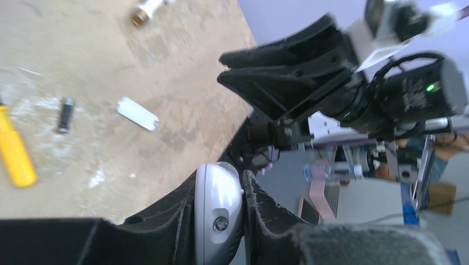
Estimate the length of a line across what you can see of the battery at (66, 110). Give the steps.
Physical size ≈ 4.4 cm
Endpoints: (63, 133), (69, 97)
Apparent size = √((69 − 63)² + (133 − 97)²) = 36 px
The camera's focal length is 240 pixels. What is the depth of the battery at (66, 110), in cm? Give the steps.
Depth = focal length × physical size ÷ apparent size = 240 × 4.4 ÷ 36 = 29.3 cm
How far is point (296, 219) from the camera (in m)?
0.076
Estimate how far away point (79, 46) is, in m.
0.302
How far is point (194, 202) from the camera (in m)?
0.094
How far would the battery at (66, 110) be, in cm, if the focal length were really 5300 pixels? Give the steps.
Depth = focal length × physical size ÷ apparent size = 5300 × 4.4 ÷ 36 = 647.8 cm
